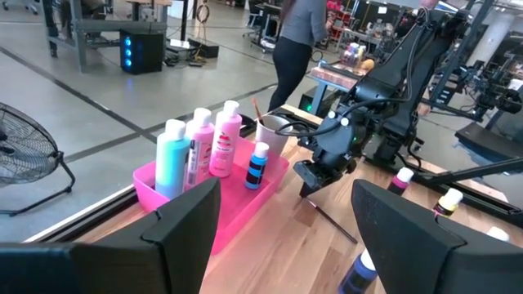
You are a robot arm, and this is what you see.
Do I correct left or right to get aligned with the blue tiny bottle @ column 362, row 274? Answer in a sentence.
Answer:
From the hand's current position, the blue tiny bottle @ column 362, row 274 is to the right.
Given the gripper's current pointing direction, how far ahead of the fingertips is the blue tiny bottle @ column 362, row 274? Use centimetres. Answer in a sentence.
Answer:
Along the gripper's pointing direction, the blue tiny bottle @ column 362, row 274 lies ahead of the fingertips by 18.2 centimetres.
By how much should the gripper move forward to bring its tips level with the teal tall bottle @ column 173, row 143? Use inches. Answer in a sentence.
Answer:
The fingertips would draw even with the teal tall bottle @ column 173, row 143 after a forward move of 10.7 inches.
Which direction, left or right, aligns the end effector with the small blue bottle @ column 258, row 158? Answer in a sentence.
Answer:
To line up with the small blue bottle @ column 258, row 158, the gripper must shift left.
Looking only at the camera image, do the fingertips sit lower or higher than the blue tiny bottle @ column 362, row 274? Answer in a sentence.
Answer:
The fingertips are higher in the camera image.
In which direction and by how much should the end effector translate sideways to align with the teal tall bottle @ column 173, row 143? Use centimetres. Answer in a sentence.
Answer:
Lining my fingers up with the teal tall bottle @ column 173, row 143 takes a sideways move of 14.3 centimetres to the left.
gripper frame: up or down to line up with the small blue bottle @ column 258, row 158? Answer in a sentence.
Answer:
In the gripper frame, the vertical direction toward the small blue bottle @ column 258, row 158 is down.
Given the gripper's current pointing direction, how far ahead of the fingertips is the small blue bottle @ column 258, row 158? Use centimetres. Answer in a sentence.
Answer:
The gripper's remaining advance to be level with the small blue bottle @ column 258, row 158 is 38.8 centimetres.
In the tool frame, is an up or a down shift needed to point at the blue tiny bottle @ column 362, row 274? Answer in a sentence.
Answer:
To aim directly at the blue tiny bottle @ column 362, row 274, the end effector must shift, in its own frame, down.
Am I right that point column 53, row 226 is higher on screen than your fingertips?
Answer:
No.
